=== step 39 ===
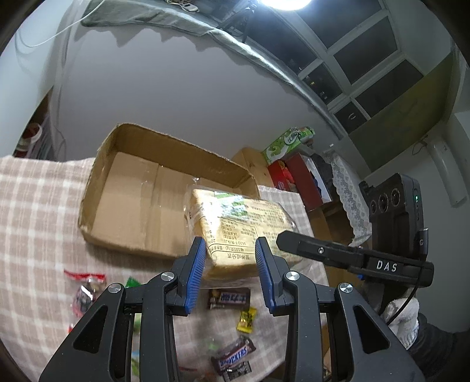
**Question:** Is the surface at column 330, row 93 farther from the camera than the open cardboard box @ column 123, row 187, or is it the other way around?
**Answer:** the surface at column 330, row 93

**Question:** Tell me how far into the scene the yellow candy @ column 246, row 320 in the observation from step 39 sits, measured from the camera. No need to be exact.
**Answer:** 24 cm

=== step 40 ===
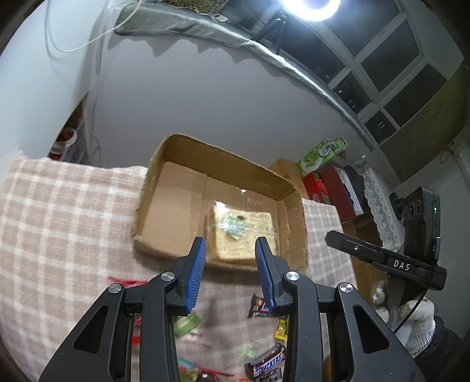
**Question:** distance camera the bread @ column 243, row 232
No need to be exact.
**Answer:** 25 cm

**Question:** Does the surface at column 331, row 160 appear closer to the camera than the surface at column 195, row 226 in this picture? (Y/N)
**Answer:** N

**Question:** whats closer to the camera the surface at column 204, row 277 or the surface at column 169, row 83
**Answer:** the surface at column 204, row 277

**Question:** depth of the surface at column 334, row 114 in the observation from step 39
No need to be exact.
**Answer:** 178 cm

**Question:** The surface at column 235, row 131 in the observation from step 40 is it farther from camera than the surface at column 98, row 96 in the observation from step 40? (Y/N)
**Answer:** Y

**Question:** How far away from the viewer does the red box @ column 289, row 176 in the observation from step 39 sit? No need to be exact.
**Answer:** 93 cm

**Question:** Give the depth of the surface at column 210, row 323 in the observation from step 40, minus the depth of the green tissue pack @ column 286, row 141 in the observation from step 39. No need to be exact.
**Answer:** -72 cm

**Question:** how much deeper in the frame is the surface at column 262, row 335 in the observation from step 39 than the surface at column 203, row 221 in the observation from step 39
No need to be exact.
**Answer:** 11 cm

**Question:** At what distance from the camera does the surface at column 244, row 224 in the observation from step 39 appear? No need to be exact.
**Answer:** 15 cm

